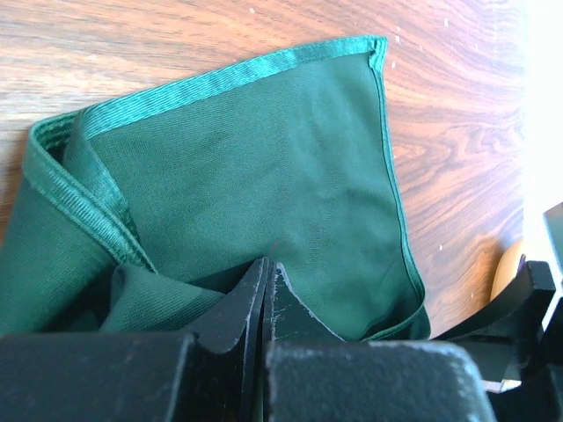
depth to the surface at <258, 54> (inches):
5.8
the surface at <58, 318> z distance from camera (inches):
3.7
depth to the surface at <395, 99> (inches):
9.2
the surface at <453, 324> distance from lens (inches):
13.5
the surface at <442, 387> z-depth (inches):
1.2
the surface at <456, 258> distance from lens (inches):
13.4
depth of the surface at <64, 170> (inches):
3.6
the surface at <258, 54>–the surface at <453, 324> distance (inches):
12.7
